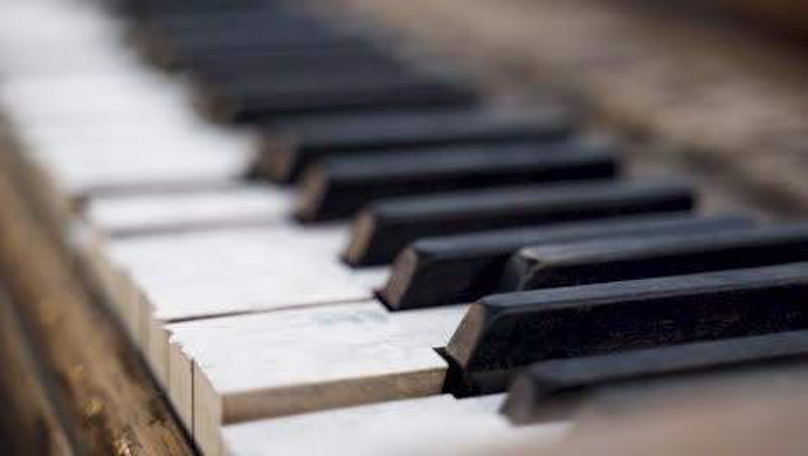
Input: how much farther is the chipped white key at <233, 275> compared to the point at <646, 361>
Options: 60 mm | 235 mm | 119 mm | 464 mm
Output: 60 mm
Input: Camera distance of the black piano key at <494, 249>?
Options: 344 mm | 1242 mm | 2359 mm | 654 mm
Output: 344 mm
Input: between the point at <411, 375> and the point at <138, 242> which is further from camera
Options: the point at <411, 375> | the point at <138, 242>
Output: the point at <138, 242>
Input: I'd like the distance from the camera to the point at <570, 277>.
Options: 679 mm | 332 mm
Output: 332 mm
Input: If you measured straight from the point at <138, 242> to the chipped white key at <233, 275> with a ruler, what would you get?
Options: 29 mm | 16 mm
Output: 29 mm
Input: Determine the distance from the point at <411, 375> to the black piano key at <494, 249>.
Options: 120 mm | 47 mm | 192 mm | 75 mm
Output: 47 mm
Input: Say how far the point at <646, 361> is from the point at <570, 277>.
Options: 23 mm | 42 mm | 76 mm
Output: 42 mm
